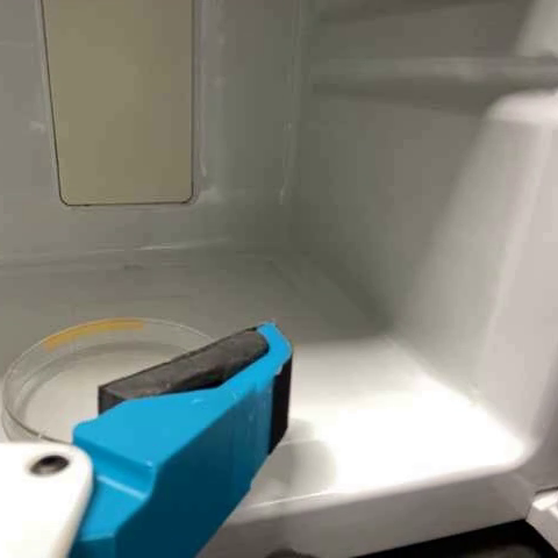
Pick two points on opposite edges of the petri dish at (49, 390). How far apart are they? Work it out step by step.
Physical span ~ 9.0 cm
Opposite edges: (4, 427), (155, 319)
Span in pixels = sqrt((155 - 4)**2 + (427 - 319)**2) = 186 px
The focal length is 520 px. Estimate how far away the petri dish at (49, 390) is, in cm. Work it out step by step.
Depth = focal length * physical span / span in pixels = 520 * 9.0 / 186 = 25.2 cm
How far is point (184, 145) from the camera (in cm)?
42.8
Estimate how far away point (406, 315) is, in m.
0.30
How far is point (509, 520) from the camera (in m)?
0.23
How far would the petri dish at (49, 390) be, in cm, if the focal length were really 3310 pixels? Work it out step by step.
Depth = focal length * physical span / span in pixels = 3310 * 9.0 / 186 = 160.2 cm
